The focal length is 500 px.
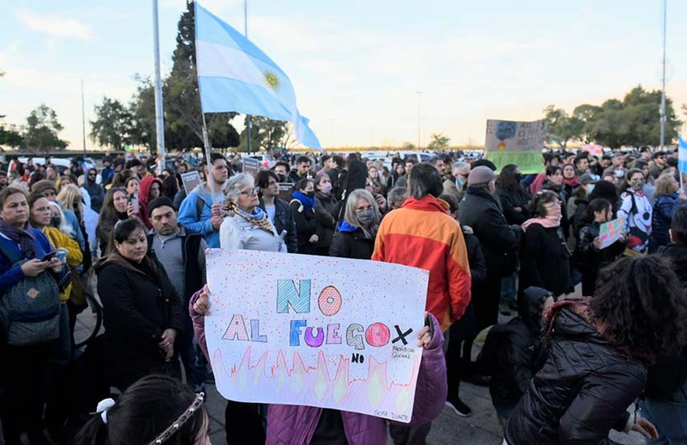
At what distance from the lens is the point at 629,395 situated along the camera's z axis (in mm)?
1880

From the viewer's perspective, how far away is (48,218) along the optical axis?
169 inches

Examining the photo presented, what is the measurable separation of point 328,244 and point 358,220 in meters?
2.11

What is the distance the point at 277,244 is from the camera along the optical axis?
4.02m

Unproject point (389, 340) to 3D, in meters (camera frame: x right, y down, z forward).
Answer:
(0.18, 0.47, 2.01)

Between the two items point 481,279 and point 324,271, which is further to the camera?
point 481,279

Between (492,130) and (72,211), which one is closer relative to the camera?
(72,211)

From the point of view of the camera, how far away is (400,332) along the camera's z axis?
6.55ft

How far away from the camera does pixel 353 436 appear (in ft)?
6.91

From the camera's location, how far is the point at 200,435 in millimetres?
1526

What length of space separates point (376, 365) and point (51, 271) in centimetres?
267

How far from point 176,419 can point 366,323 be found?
83 cm

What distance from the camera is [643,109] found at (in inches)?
2352

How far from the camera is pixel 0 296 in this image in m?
3.33

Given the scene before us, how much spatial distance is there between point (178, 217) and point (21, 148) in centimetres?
8173

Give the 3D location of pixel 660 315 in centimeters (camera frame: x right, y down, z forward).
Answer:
(122, 36, 192)

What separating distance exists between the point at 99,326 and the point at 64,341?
1.04m

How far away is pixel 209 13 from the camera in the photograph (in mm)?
4469

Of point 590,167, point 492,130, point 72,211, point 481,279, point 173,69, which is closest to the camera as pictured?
point 481,279

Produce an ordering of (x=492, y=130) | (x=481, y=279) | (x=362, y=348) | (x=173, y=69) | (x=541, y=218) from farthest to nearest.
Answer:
(x=173, y=69) → (x=492, y=130) → (x=541, y=218) → (x=481, y=279) → (x=362, y=348)

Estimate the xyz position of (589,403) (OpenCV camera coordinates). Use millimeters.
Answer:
(928, 685, 1884)

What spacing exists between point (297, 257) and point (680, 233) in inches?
93.8

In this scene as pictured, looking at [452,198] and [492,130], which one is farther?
[492,130]
